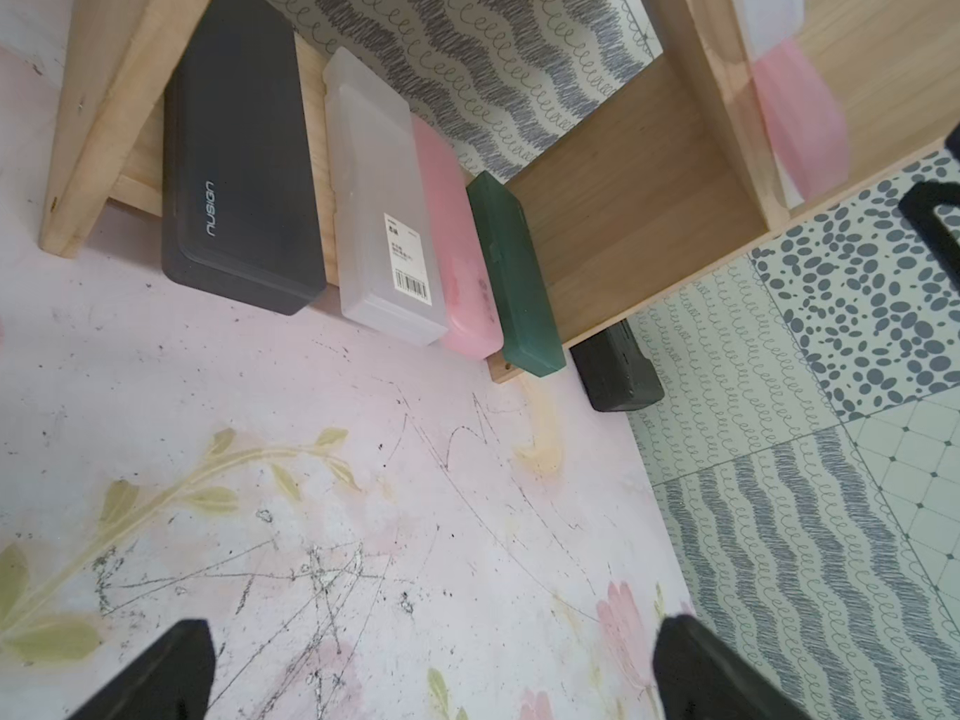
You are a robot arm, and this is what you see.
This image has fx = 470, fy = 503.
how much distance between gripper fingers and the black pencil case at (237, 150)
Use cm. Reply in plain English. The straight-line distance between the gripper tips and the black pencil case at (237, 150) is 22.1 centimetres.
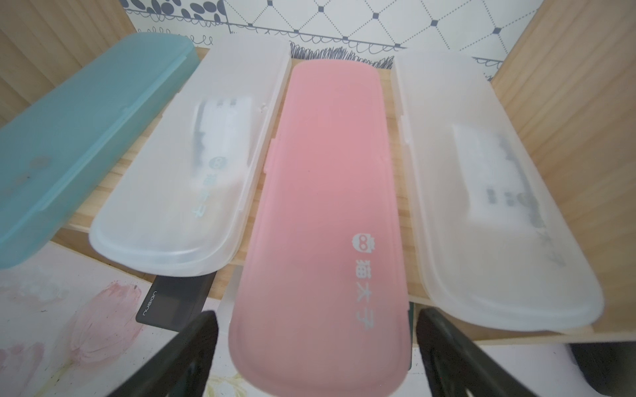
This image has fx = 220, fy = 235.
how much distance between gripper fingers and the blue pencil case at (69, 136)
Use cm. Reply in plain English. The straight-line distance between the gripper tips and the blue pencil case at (69, 136) is 18.8 centimetres.
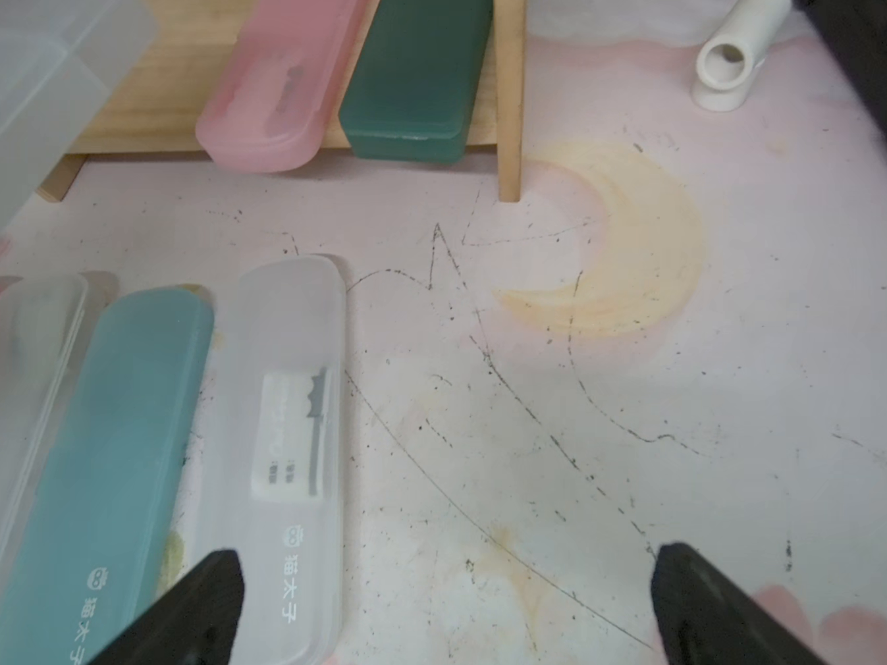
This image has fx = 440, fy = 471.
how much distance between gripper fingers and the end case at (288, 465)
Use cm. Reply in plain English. The straight-line distance between the gripper tips and the end case at (288, 465) is 17.0 centimetres.
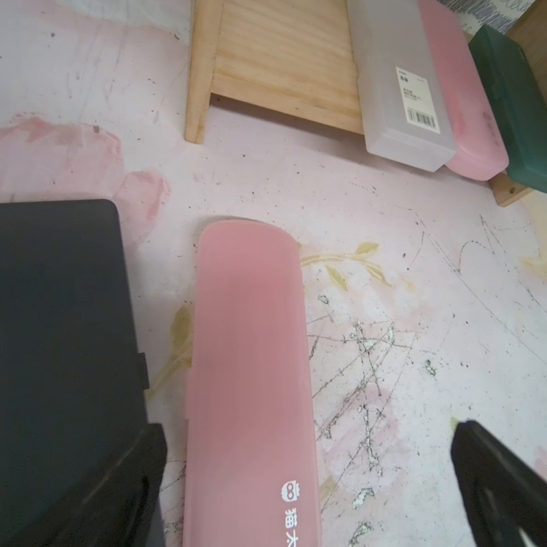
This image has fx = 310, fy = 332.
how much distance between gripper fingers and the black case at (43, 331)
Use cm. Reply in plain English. The straight-line distance between the gripper tips and the black case at (43, 331) is 14.2 centimetres.
